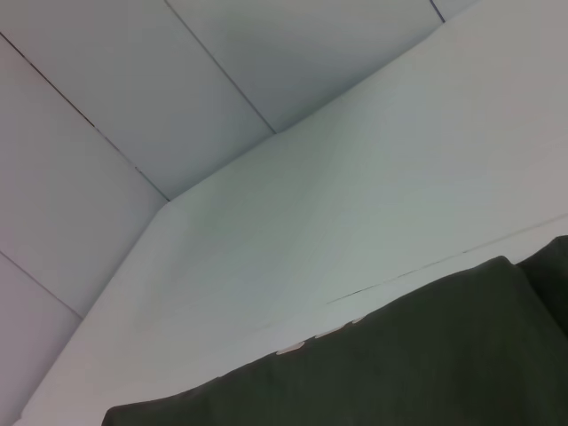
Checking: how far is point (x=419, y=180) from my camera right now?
582 millimeters

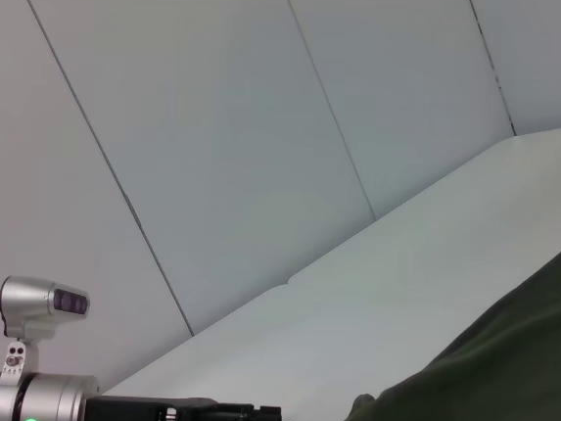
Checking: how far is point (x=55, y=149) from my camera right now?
798 millimeters

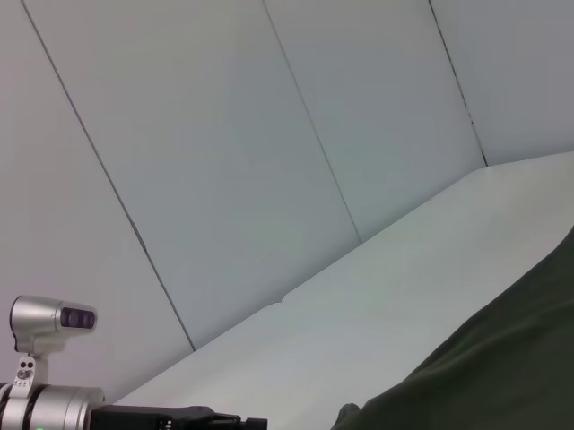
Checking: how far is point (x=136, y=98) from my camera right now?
850 millimeters

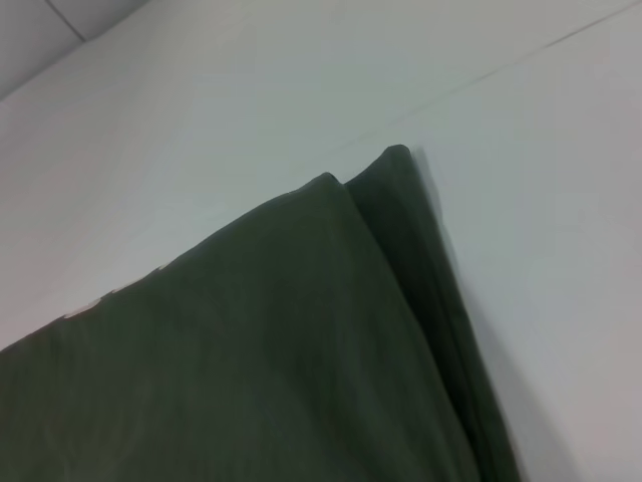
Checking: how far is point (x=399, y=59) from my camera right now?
433 millimeters

